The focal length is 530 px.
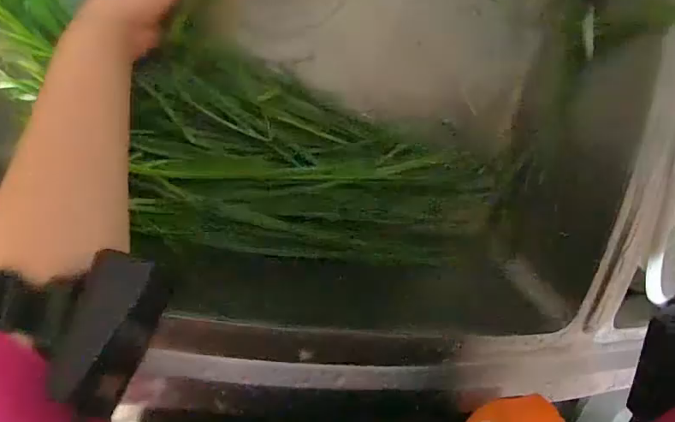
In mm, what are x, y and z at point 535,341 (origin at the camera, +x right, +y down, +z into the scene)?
(162, 108, 395)

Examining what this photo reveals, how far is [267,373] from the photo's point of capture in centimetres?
31.6

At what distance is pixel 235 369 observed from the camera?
311 millimetres

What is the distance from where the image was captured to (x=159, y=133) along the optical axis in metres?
0.345

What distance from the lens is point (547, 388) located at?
1.296 feet

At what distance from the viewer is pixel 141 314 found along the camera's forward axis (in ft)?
0.665

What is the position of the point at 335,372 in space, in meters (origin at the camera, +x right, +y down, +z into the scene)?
(0.002, 0.105, 0.331)

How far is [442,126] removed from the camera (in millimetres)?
413

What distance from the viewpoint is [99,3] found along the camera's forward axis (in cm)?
26.3

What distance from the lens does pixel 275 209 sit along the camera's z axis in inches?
14.61

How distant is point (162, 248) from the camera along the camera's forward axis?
0.364 meters
